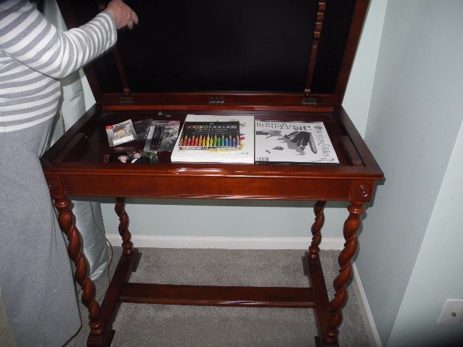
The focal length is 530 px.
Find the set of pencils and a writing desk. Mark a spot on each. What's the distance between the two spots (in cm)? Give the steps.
Set of pencils: at (209, 140), depth ≈ 151.0 cm
Writing desk: at (208, 184), depth ≈ 143.7 cm
Difference in the image plane ≈ 12.4 cm
Depth difference = 151.0 − 143.7 = 7.3 cm
Total distance = √(difference in the image plane² + depth difference²) = √(12.4² + 7.3²) = 14.4 cm
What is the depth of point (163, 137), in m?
1.58
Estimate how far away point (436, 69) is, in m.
1.39
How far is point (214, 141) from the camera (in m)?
1.50
